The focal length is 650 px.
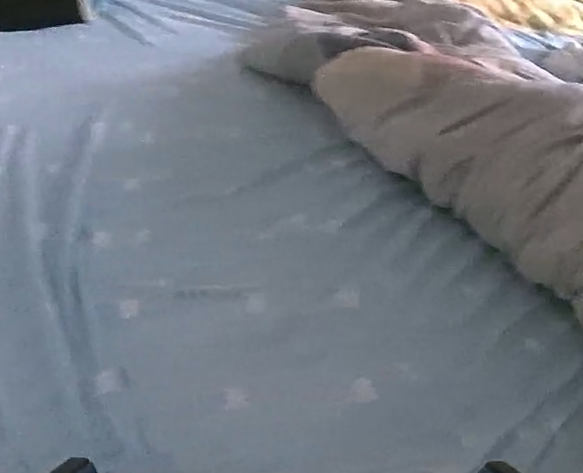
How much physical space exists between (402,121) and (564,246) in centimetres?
28.8

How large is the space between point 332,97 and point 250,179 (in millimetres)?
192

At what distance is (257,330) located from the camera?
0.71m

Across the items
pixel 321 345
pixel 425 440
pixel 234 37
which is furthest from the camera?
pixel 234 37

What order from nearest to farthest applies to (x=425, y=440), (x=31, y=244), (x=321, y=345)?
(x=425, y=440) < (x=321, y=345) < (x=31, y=244)

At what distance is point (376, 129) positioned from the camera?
908mm

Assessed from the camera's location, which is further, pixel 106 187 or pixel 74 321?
pixel 106 187

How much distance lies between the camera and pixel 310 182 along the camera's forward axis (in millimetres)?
921

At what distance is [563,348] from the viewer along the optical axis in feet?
2.30

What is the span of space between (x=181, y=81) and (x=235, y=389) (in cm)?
69.4

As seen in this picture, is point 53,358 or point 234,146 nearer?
point 53,358

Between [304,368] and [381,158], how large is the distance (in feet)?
1.24

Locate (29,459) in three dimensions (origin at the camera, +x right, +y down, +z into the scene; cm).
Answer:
(-25.3, 20.8, 56.0)

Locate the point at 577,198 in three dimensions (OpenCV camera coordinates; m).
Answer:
(0.323, -0.050, 0.688)

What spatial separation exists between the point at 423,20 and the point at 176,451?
37.13 inches

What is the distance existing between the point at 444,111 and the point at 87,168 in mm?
514

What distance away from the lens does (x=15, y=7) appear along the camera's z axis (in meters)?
1.37

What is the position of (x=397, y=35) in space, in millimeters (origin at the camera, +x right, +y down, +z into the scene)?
(167, -321, 987)

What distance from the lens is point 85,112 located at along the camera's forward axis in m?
1.06

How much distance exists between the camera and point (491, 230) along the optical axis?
79.6cm

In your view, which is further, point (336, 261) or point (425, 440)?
point (336, 261)

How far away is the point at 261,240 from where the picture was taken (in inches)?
32.27

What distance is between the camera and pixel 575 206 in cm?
68.7
